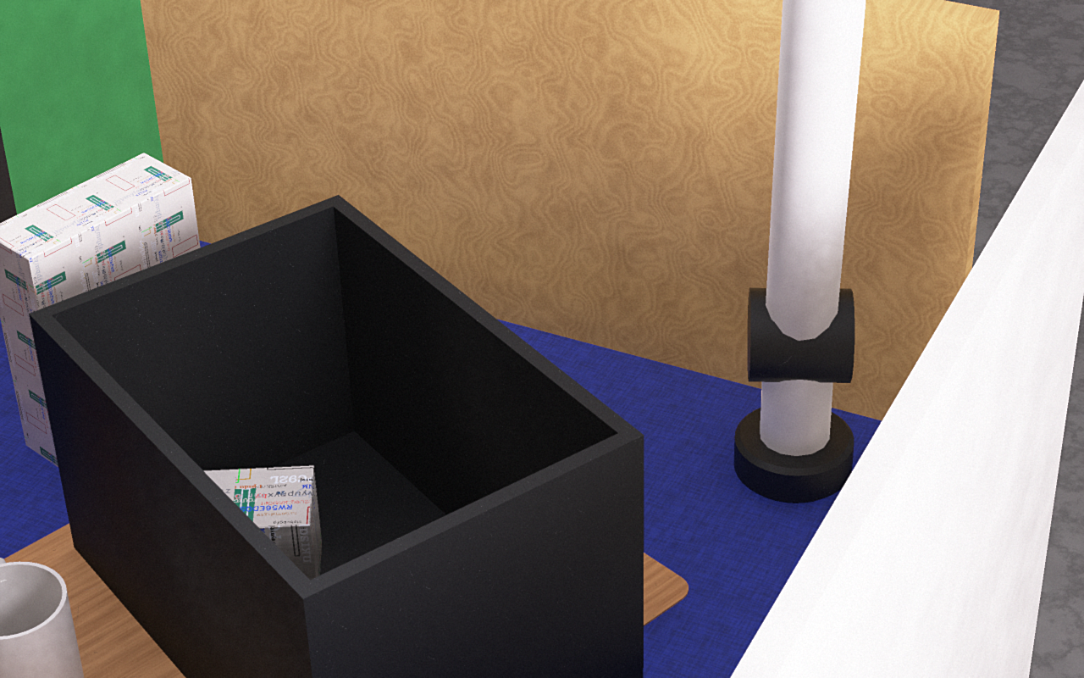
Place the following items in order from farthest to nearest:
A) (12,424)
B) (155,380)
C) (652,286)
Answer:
(652,286) > (12,424) > (155,380)

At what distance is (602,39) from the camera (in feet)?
6.104

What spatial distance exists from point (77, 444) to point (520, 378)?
33.0cm

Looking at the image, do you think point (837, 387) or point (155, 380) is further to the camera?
point (837, 387)

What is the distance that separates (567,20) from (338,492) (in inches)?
17.61

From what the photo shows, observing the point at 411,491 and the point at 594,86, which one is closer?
the point at 411,491

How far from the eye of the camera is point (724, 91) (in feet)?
6.015

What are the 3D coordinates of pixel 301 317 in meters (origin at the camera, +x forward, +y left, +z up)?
(1.719, 0.188, 0.017)

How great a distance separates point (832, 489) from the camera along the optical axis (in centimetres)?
172.8

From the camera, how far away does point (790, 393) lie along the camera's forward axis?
1689mm

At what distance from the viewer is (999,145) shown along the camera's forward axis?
3.507 m

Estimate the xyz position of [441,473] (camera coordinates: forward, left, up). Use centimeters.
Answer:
(170.0, 7.7, -10.3)

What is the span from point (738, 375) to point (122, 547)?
0.633 metres

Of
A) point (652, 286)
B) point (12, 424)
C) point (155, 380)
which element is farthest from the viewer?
point (652, 286)

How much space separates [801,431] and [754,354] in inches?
3.47

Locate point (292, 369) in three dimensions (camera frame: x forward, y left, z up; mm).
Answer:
(1739, 196, -24)

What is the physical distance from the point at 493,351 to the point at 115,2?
1.567 m

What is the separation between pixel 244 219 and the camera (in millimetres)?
2168

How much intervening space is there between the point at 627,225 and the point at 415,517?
0.379 metres

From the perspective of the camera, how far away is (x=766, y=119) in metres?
1.830

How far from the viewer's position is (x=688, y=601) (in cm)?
164.1

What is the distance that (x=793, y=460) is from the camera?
67.64 inches
